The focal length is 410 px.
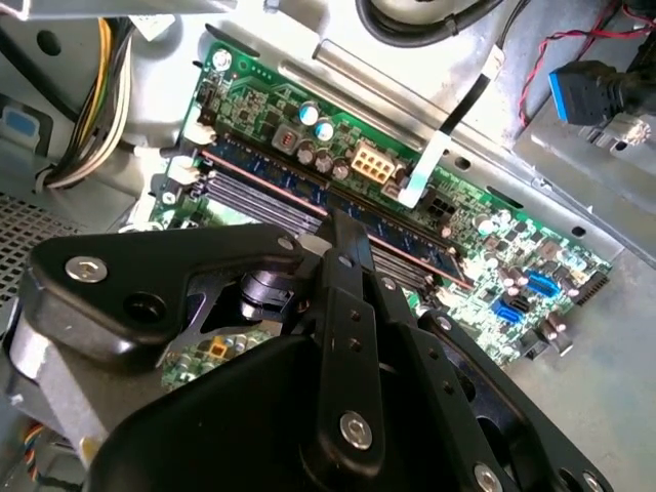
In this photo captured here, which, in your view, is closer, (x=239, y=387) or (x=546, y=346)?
(x=239, y=387)

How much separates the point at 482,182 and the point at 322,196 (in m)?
0.09

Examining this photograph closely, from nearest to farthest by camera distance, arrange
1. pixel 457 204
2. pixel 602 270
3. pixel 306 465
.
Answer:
pixel 306 465 < pixel 457 204 < pixel 602 270

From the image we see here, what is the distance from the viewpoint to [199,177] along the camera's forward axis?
0.19m

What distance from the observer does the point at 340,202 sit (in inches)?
7.41

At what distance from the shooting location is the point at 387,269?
22.2 centimetres

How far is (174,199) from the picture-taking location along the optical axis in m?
0.20

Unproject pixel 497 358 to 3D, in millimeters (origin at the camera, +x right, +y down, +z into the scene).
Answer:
(114, 75, 269)

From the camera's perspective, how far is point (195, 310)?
91 mm

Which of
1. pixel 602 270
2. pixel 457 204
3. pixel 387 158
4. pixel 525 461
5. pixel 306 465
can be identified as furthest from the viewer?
pixel 602 270

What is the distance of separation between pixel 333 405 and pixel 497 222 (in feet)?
0.59

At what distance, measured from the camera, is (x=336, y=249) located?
0.397 feet

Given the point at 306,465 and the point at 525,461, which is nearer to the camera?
the point at 306,465

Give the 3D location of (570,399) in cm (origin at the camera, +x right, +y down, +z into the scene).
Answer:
(13.9, 8.8, 22.9)

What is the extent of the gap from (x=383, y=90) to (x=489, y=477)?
0.563 feet

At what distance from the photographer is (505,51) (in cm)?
18.7

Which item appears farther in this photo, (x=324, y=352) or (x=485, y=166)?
(x=485, y=166)

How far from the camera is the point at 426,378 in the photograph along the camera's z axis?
0.265ft

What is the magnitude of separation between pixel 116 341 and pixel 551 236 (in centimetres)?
22.4

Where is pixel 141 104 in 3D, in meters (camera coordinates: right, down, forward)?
(-0.088, -0.067, 0.192)

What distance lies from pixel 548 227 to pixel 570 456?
0.547 ft

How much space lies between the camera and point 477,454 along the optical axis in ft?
0.22

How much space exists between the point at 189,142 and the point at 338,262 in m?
0.10
